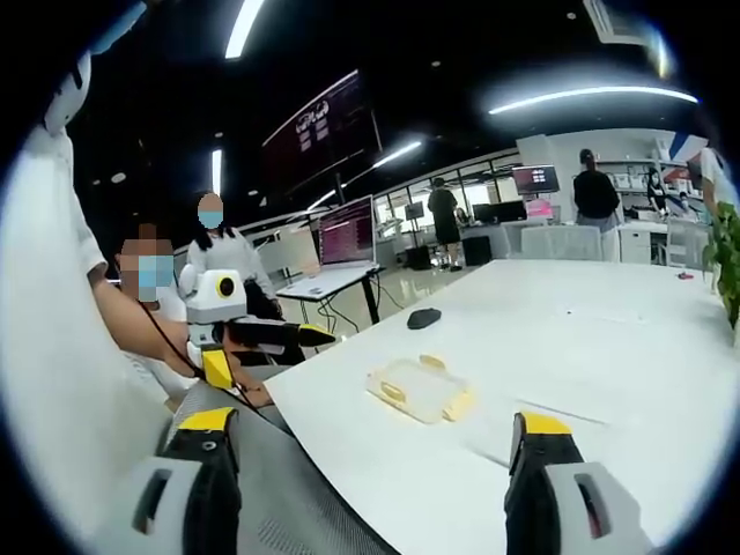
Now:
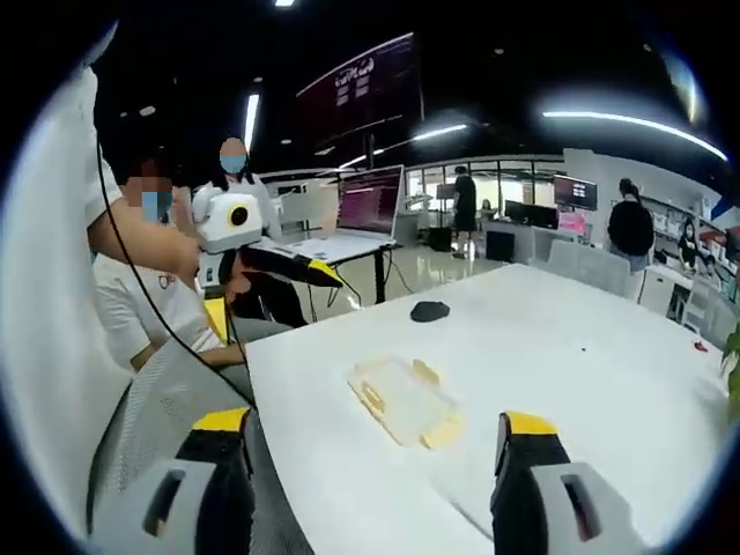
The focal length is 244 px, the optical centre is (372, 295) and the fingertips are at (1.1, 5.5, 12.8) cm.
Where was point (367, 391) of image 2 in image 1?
[386, 388]
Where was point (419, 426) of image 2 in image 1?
[440, 404]
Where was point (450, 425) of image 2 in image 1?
[466, 395]
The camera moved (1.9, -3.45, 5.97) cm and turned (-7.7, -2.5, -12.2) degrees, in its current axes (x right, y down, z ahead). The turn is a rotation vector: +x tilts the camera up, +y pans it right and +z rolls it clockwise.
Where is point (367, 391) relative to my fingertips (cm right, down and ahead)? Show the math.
In image 1: (386, 388)
Lens distortion: small
With the camera's turn undone = (386, 388) rotated by (7.7, 2.5, 12.2) degrees = (380, 354)
Shift in y = 354 − 391 = -37 px
Pixels from centre = 354 − 295 = 59 px
Depth = (focal length × move down − pixels from centre × move ahead) ÷ shift = (244 × (-3.45) − 59 × 5.97) ÷ (-37) = (-841.8 − 352.23) ÷ (-37) = -1194.03 ÷ (-37) = 32.3 cm
Right of the camera ≈ -0.7 cm
Down from the camera ≈ 13.5 cm
From the fingertips = (right, down, depth) − fingertips = (-0.7, 13.5, 32.3) − (1.1, 5.5, 12.8) = (-1.8, 8.0, 19.5) cm
Would closing now pinch that exact spot? no
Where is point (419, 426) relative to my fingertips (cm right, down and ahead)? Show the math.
In image 1: (440, 404)
Lens distortion: noticeable, but triangulation still works here
With the camera's turn undone = (440, 404) rotated by (7.7, 2.5, 12.2) degrees = (427, 380)
Shift in y = 380 − 426 = -46 px
Pixels from centre = 380 − 295 = 85 px
Depth = (focal length × move down − pixels from centre × move ahead) ÷ shift = (244 × (-3.45) − 85 × 5.97) ÷ (-46) = (-841.8 − 507.45) ÷ (-46) = -1349.25 ÷ (-46) = 29.3 cm
Right of the camera ≈ 6.4 cm
Down from the camera ≈ 17.8 cm
From the fingertips = (right, down, depth) − fingertips = (6.4, 17.8, 29.3) − (1.1, 5.5, 12.8) = (5.3, 12.3, 16.5) cm
Would closing now pinch that exact spot? no
